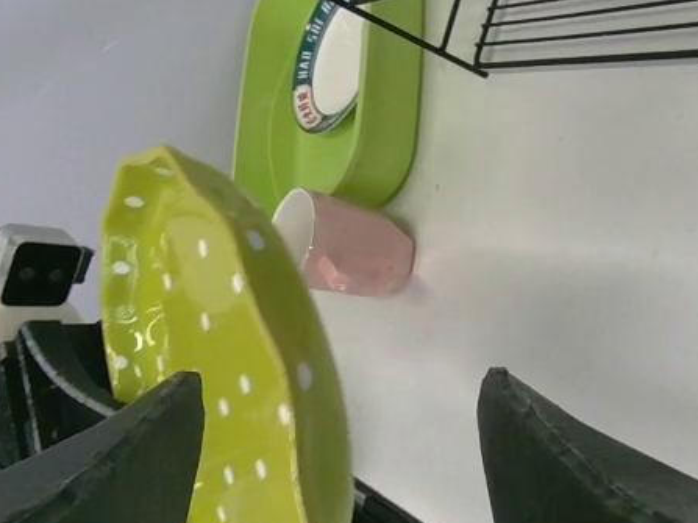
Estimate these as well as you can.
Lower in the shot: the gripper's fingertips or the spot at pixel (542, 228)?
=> the gripper's fingertips
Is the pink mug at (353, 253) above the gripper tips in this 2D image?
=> yes
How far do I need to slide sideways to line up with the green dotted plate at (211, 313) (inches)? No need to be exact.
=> 2in left
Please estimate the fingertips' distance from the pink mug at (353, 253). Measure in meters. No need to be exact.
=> 0.41m
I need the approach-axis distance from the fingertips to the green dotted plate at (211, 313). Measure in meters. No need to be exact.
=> 0.09m
